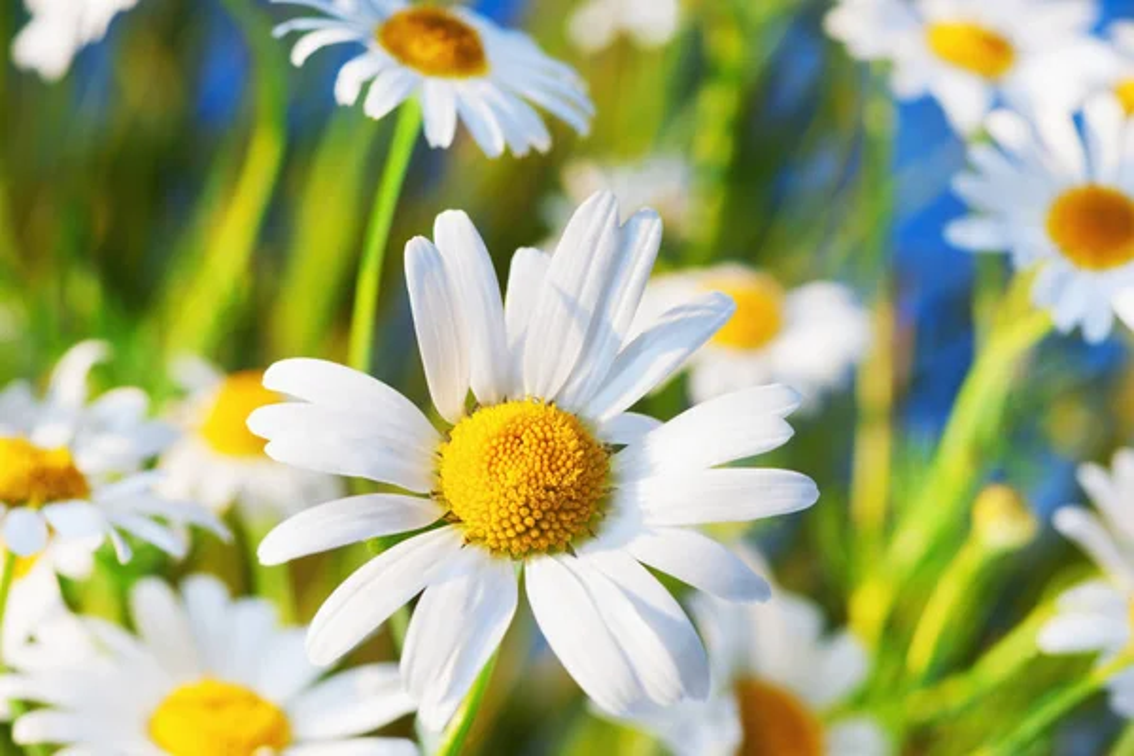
> Teleop here, how wide is the in-focus daisy flower seen at [533, 471] so I can set the jaws (cm)?
5 centimeters
> How far off is the in-focus daisy flower seen at [533, 471] from whoever took this picture (cm)?
18 centimeters
